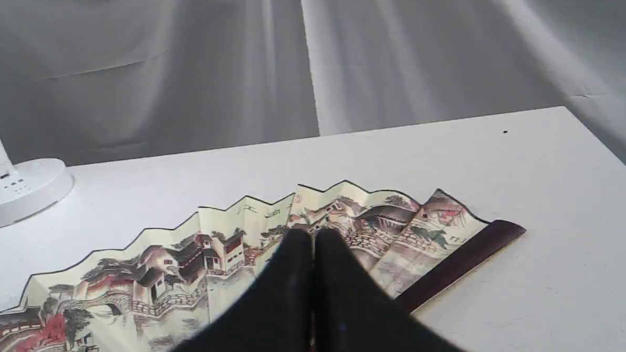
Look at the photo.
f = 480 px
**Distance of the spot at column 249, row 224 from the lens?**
514 mm.

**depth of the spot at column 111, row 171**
731 mm.

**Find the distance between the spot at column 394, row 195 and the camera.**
510 mm.

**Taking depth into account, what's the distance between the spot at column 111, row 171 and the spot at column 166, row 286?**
343 mm.

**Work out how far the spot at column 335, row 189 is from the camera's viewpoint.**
528 mm.

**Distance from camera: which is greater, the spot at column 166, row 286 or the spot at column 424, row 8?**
The spot at column 424, row 8.

